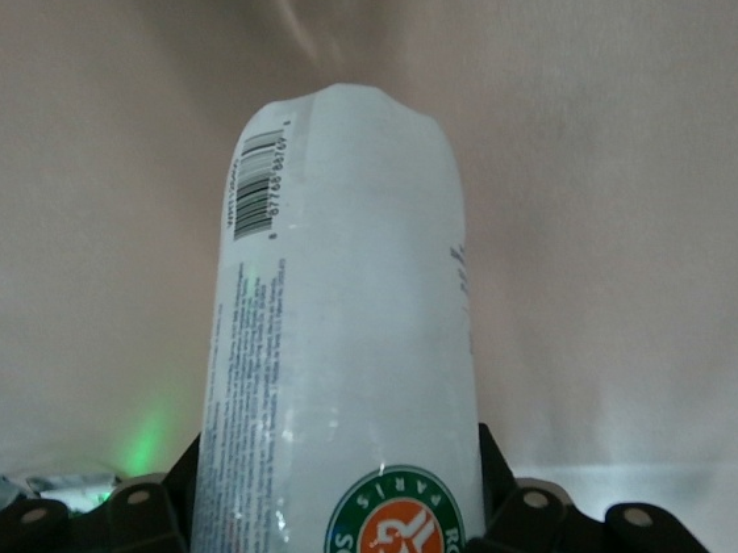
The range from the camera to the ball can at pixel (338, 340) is 11.3 cm.
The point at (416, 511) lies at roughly 10.7 cm from the camera.
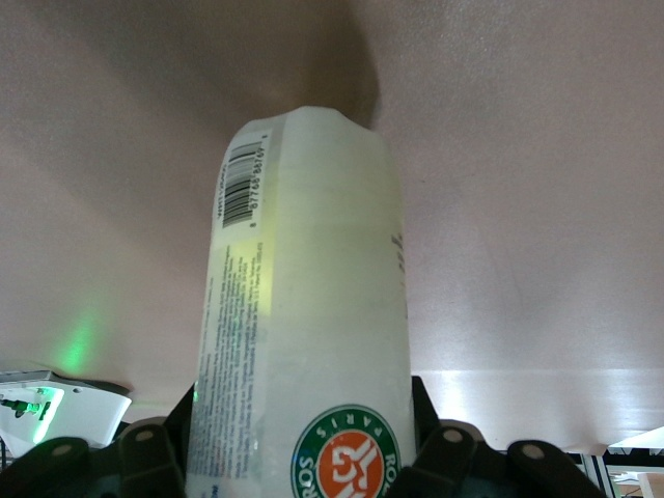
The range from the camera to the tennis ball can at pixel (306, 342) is 11.0 cm.
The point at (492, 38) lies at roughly 15.1 cm from the camera.
